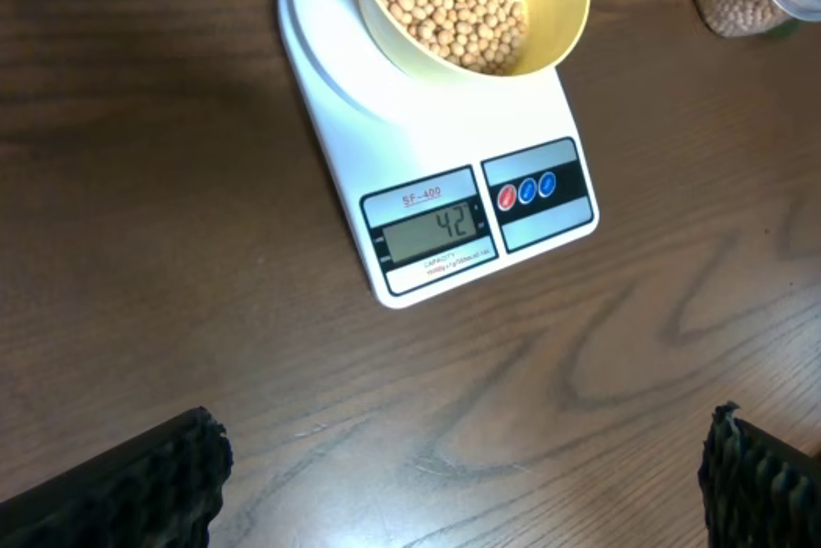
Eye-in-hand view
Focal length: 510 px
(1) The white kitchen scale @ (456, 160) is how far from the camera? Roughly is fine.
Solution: approximately 11 in
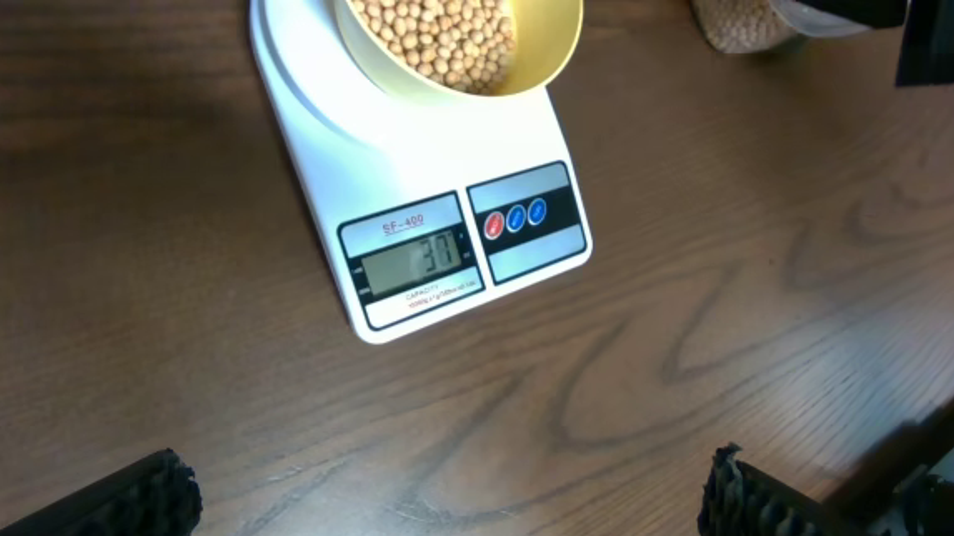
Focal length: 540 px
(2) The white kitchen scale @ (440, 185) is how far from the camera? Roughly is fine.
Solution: approximately 11 in
